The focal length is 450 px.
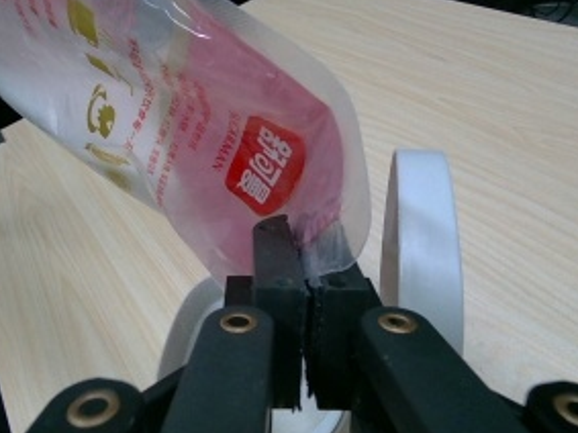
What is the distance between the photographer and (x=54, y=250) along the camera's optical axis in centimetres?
37.0

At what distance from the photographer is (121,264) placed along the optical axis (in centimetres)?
34.6

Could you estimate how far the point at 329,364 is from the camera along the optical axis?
0.079 m

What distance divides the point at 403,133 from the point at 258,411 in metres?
0.373

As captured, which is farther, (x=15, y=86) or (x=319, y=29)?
(x=319, y=29)

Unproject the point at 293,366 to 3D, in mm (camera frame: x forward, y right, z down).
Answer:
(80, 1, 27)

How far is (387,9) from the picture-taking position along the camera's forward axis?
0.566 m

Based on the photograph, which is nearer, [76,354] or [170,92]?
[170,92]

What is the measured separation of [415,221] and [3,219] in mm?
440

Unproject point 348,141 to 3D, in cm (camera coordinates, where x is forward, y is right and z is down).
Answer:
(9.9, 1.3, -1.6)

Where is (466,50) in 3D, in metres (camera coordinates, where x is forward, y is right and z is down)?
(0.470, 0.180, -0.170)

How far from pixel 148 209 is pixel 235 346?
0.342m

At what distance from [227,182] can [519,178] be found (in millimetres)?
280

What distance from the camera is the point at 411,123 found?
0.405 meters

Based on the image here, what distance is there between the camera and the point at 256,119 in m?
0.114

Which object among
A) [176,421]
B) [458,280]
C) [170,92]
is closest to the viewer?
[176,421]

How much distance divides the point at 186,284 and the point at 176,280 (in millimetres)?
10

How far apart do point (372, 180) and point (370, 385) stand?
305 mm

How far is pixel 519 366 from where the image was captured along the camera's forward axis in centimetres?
24.9

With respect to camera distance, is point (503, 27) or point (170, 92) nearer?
point (170, 92)

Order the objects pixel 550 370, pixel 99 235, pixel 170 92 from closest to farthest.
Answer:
1. pixel 170 92
2. pixel 550 370
3. pixel 99 235

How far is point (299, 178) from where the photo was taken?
11.3 centimetres

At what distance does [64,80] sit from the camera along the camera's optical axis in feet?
0.477
